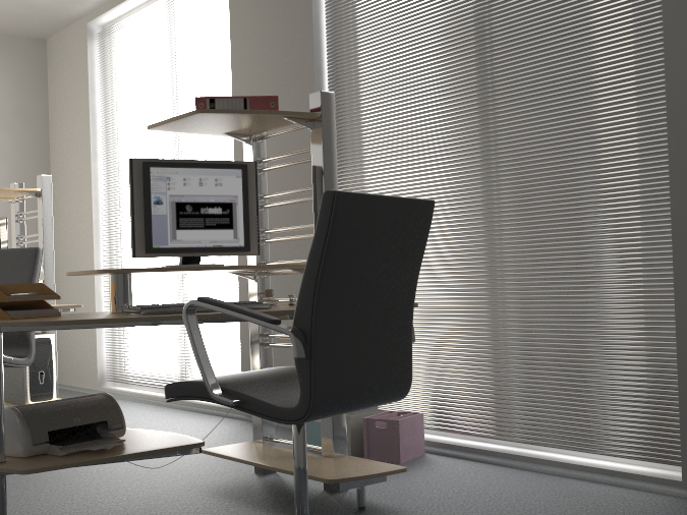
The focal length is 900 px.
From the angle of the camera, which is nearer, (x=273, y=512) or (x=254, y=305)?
(x=254, y=305)

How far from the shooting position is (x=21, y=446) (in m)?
2.83

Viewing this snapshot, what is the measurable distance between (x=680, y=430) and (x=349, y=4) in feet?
8.87

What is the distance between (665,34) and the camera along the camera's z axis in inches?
133

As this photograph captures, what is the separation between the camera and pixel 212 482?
12.2 ft

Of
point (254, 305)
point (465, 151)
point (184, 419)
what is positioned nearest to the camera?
point (254, 305)

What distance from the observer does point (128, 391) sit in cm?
665

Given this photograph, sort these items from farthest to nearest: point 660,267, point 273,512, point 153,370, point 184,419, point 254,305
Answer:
point 153,370 → point 184,419 → point 660,267 → point 273,512 → point 254,305

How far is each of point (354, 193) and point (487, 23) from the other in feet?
6.87

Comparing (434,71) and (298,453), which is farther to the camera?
(434,71)

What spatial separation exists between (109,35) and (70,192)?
52.4 inches

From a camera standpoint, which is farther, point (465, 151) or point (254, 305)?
point (465, 151)

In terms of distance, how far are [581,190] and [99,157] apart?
4.44 m

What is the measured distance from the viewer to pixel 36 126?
755 centimetres

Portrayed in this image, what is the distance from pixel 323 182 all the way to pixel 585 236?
1096mm

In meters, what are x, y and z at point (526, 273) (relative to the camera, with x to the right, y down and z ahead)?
(0.79, 0.07, 3.95)

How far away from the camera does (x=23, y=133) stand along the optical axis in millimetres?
7476

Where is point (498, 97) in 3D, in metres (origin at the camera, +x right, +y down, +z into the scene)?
(0.68, -0.71, 4.06)

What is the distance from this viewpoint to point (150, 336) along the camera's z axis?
6.47 meters

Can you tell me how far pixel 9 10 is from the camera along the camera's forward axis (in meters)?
6.82

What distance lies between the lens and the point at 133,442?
3104 mm

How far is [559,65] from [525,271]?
869mm

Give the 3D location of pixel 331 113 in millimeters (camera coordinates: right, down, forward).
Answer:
(-49, -565, 3557)
